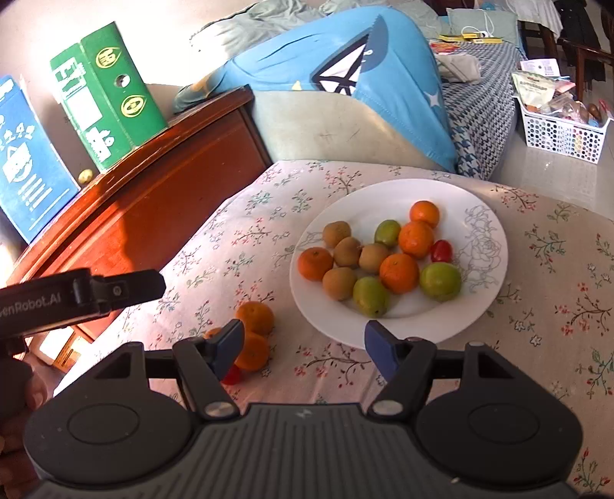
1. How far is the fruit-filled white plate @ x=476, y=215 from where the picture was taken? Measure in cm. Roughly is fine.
23 cm
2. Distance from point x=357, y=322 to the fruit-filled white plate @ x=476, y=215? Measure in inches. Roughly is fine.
6 in
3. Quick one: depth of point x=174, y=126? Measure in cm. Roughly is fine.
35 cm
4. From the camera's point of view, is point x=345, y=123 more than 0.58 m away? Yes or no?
no
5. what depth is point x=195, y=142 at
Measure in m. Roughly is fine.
0.40 m
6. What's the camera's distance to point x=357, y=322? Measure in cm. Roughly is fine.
21 cm
